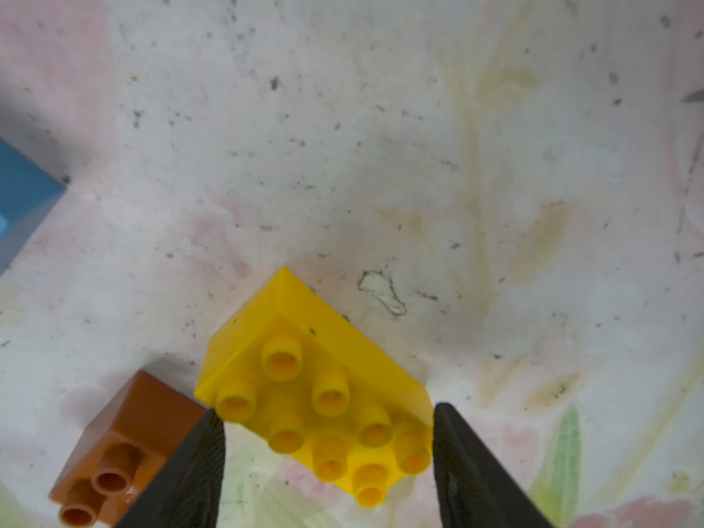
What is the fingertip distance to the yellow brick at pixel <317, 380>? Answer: Around 1.6 centimetres to the yellow brick at pixel <317, 380>.
